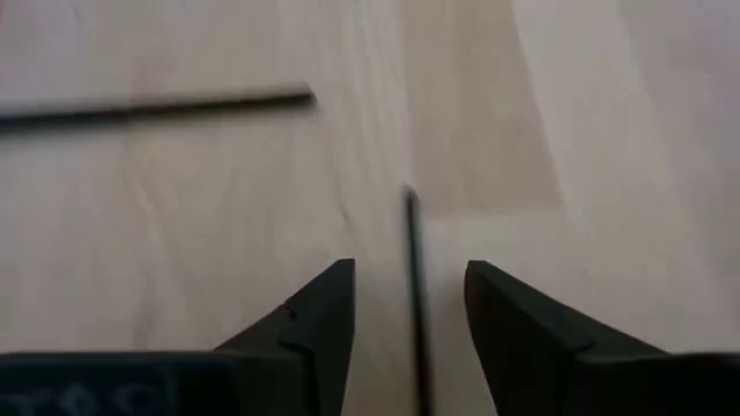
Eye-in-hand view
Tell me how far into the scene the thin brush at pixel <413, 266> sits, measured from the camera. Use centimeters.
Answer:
Maybe 11 centimetres.
